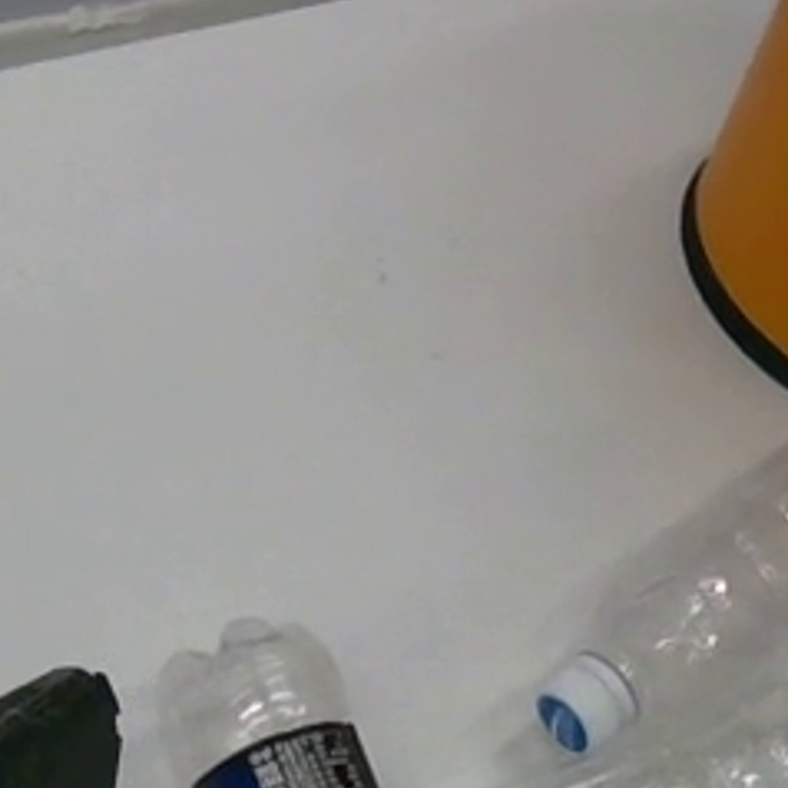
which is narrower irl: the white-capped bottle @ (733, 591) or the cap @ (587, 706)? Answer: the cap
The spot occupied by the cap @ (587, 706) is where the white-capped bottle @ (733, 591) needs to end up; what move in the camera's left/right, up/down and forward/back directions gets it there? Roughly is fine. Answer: 0.07 meters left; 0.04 meters down; 0.09 meters back
